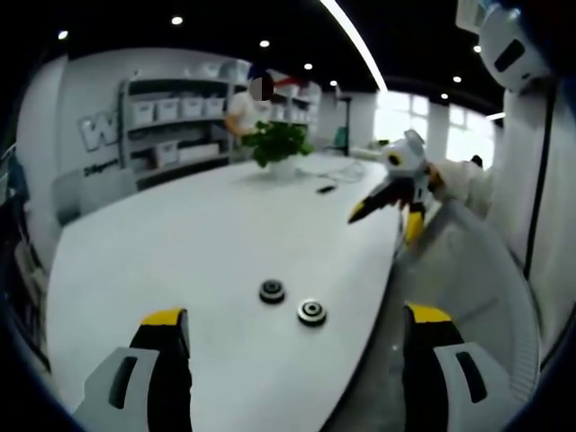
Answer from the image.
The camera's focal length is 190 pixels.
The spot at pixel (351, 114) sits 4355mm from the camera.
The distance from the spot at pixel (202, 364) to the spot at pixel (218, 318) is 83mm.
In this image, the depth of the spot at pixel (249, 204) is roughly 658mm.
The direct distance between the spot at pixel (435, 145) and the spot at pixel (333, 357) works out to 5236mm.
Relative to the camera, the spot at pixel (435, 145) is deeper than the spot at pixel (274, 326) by 3252mm.
